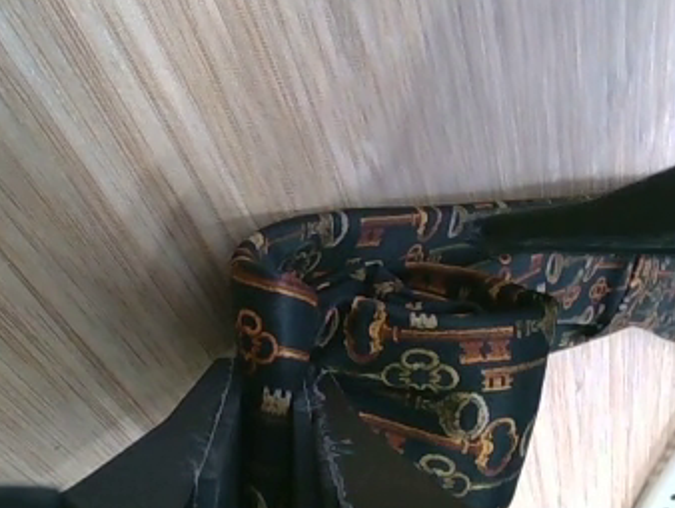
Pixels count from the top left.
**Question:** Which one is more in the foreground, the surface at column 610, row 201 or the surface at column 304, row 409? Return JSON.
**Answer:** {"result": "surface at column 304, row 409"}

**Question:** Find the depth of the surface at column 536, row 469. I need it in inches. Round it. Return JSON.
**Answer:** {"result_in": 14}

**Question:** Not the pixel distance, the real one: how far is the surface at column 98, row 3 from the surface at column 220, row 221, in inches? Round it. Return JSON.
**Answer:** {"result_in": 2}

**Question:** How far does the surface at column 98, row 3 lie from the point of view of this shot, in inches? Round it. Return JSON.
**Answer:** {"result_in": 4}

**Question:** Is the surface at column 0, row 169 or the surface at column 66, row 449 the nearer one? Return JSON.
**Answer:** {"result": "surface at column 0, row 169"}

**Question:** I want to know how far the surface at column 220, row 221 is from the camera. I need it in inches. Round it. Return JSON.
**Answer:** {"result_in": 6}

